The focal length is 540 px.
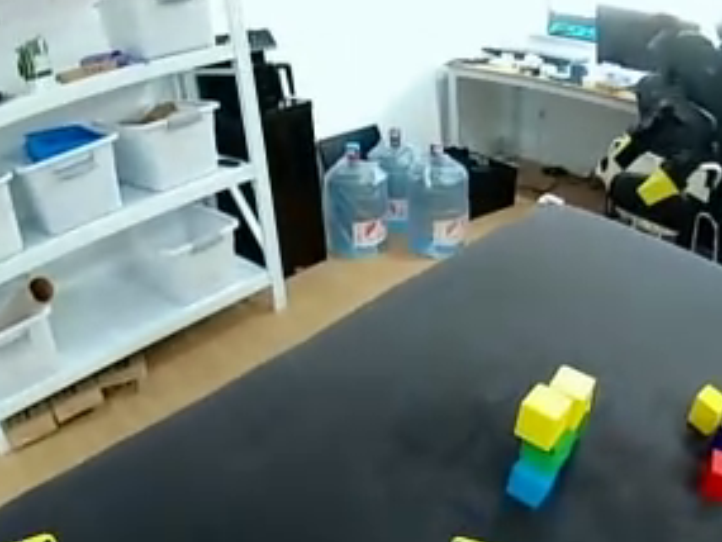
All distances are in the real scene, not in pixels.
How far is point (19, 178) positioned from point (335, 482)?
4.181 feet

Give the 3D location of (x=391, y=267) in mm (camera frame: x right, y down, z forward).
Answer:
(124, -17, 2171)

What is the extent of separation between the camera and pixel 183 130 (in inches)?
58.75

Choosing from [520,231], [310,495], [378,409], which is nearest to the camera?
[310,495]

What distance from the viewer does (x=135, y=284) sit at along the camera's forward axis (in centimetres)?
178.0

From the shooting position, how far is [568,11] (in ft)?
9.681

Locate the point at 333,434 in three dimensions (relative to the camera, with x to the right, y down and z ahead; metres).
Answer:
(-0.022, 0.140, 0.446)

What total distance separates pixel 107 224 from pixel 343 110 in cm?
152.0

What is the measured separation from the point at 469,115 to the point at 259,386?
2873 mm

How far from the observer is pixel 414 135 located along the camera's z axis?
9.661 ft

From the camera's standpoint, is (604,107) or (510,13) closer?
(604,107)

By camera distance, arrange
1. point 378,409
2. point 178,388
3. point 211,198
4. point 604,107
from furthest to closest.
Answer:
point 604,107
point 211,198
point 178,388
point 378,409

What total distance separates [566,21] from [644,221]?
202.2cm

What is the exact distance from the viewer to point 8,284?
1.341 meters

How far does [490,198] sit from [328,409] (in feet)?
7.140

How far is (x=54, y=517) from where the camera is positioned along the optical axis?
1.141 ft

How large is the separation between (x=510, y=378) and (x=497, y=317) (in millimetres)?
107

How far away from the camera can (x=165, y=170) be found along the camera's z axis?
4.878 feet

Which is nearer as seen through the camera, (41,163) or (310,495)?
(310,495)

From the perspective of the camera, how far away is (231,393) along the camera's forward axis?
1.620ft

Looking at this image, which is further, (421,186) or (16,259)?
(421,186)

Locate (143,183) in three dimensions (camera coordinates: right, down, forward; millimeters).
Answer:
(-651, -283, 1522)

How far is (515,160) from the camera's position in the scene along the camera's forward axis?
10.500 ft
